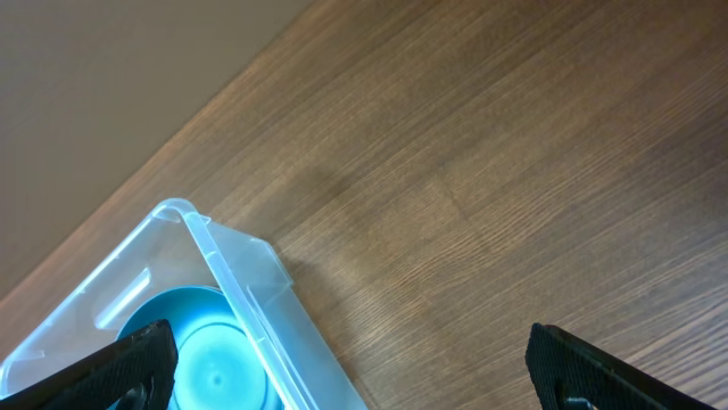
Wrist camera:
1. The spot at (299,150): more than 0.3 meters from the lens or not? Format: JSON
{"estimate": true}
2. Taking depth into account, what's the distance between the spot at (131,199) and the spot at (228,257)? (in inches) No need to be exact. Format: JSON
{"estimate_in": 12}
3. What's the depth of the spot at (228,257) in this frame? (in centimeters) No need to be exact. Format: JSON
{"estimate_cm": 30}
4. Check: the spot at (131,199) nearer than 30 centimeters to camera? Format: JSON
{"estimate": false}
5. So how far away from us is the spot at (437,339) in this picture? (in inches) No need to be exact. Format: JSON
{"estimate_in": 14}
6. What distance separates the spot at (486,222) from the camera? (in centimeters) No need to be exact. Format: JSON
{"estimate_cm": 35}
